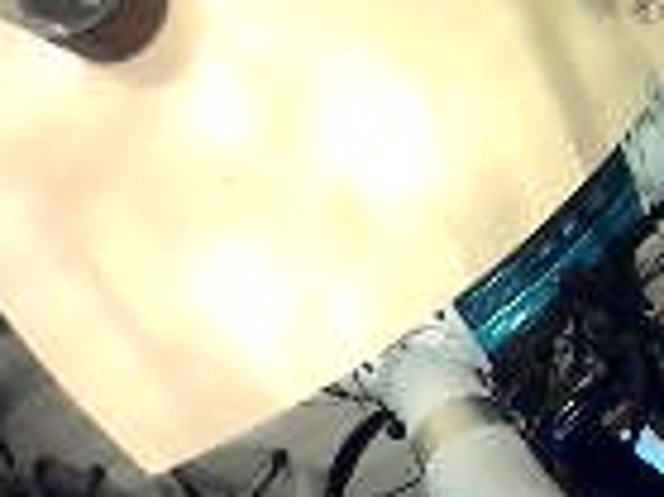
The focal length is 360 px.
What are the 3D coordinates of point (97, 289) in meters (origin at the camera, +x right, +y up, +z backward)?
(-0.252, -0.047, -0.332)

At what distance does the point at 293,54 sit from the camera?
1.010 ft

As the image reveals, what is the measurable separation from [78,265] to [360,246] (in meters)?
0.304

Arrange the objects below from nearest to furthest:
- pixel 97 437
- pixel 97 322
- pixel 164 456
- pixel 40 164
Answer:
pixel 40 164 → pixel 97 322 → pixel 164 456 → pixel 97 437

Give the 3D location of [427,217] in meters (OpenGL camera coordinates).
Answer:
(0.095, 0.030, -0.361)

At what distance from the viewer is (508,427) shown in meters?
0.291

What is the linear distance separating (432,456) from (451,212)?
0.731 ft

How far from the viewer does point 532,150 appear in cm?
36.0

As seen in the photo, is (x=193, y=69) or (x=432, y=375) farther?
(x=432, y=375)

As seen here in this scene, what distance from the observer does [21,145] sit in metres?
0.282

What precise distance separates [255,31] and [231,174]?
14.0 cm

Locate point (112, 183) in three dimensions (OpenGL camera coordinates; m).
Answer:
(-0.218, 0.067, -0.310)

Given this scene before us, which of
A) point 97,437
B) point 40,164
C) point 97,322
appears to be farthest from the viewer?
point 97,437

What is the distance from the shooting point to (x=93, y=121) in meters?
0.292

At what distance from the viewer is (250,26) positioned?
29.6 cm

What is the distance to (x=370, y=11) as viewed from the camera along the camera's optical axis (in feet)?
1.010

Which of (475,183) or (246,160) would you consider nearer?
(246,160)

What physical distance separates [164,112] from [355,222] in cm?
21.5

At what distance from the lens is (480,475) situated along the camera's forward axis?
24.6cm

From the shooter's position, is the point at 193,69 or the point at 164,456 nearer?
the point at 193,69

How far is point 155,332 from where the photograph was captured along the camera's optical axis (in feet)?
1.155

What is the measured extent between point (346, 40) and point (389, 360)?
354 millimetres

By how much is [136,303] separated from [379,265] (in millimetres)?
260
